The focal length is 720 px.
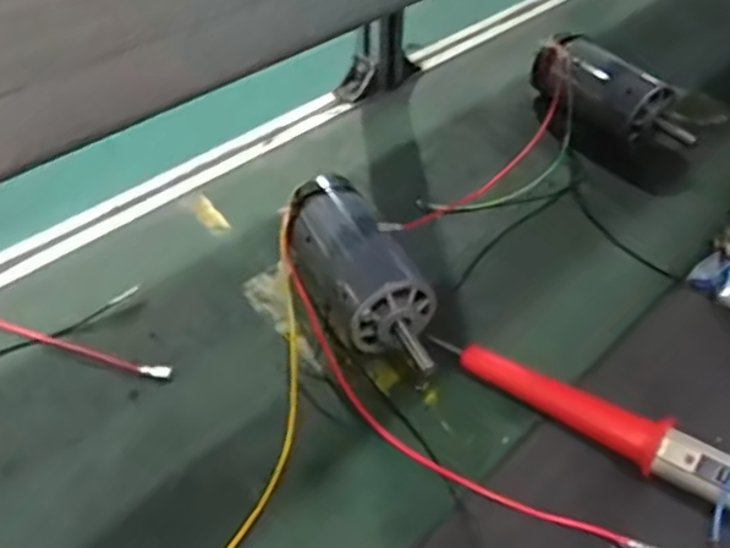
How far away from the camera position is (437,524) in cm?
45.0

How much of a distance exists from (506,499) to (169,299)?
1.025 ft

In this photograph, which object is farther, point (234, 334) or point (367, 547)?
point (234, 334)

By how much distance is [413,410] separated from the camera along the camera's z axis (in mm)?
513

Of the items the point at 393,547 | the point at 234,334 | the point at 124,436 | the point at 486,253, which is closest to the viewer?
the point at 393,547

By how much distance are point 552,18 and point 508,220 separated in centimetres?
49.3

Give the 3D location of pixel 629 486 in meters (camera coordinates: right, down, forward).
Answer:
(0.171, 0.138, 0.464)

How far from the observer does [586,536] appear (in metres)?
0.440

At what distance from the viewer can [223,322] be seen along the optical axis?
1.889 feet

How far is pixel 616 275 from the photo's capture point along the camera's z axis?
2.032 feet

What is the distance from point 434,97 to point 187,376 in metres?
0.493

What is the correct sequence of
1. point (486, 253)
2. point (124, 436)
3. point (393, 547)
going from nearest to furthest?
point (393, 547)
point (124, 436)
point (486, 253)

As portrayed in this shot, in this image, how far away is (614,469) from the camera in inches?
18.56

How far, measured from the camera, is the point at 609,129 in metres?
0.736

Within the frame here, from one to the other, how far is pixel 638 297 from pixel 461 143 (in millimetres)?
241

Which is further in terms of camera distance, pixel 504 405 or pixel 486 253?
pixel 486 253

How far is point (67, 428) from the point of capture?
1.644ft

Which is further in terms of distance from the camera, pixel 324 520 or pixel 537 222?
pixel 537 222

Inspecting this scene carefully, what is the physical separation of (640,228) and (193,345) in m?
0.402

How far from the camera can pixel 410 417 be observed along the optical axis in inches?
20.00

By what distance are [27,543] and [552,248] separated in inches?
18.41

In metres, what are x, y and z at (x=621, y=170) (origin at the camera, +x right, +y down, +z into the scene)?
(0.263, -0.106, 0.732)

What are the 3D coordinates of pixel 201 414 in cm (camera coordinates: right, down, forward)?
(-11.8, 10.1, 51.7)
